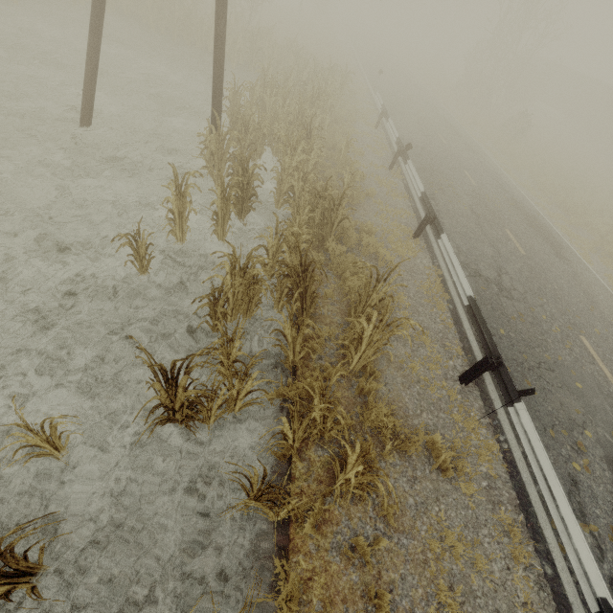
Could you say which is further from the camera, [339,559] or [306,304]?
[306,304]

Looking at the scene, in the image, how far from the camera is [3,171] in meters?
7.07

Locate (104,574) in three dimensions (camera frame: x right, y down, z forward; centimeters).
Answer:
(-226, 300, 343)

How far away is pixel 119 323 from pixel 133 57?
15.0 metres

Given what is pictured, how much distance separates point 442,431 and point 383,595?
8.69 ft

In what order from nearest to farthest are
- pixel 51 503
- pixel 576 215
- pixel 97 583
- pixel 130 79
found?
pixel 97 583
pixel 51 503
pixel 130 79
pixel 576 215

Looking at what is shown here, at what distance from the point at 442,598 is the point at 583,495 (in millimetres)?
3312

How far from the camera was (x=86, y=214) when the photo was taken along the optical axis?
691cm

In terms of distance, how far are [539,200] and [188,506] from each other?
808 inches

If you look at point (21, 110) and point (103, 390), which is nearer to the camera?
point (103, 390)

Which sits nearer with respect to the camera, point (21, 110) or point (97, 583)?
point (97, 583)

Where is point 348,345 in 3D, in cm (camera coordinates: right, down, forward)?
(77, 71, 564)

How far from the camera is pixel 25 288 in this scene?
536cm

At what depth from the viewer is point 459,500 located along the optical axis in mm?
4715

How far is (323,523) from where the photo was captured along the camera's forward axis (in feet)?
13.3

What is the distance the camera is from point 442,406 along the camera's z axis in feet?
19.0

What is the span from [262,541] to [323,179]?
10.3 m

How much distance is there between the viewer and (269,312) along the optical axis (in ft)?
21.2

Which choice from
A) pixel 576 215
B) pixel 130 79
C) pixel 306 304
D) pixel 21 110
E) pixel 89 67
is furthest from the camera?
pixel 576 215

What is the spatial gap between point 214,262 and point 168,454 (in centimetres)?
407

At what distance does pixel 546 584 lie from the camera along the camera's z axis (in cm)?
425

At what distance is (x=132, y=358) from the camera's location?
507cm
